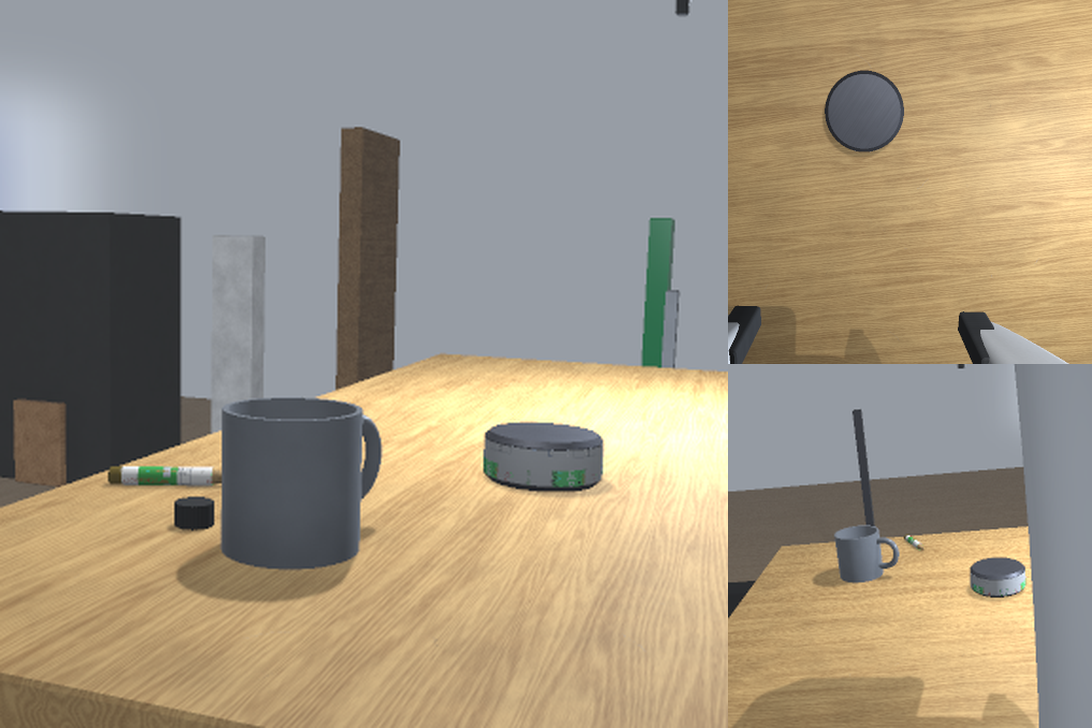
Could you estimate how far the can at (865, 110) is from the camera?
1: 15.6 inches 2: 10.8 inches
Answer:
1
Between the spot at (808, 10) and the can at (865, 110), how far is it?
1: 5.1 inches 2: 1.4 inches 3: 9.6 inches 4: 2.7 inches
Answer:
1
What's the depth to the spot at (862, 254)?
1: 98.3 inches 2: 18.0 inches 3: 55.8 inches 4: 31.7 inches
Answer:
2
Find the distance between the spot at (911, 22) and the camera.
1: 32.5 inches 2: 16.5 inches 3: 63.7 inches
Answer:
2
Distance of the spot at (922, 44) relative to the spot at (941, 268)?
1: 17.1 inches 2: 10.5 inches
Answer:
2
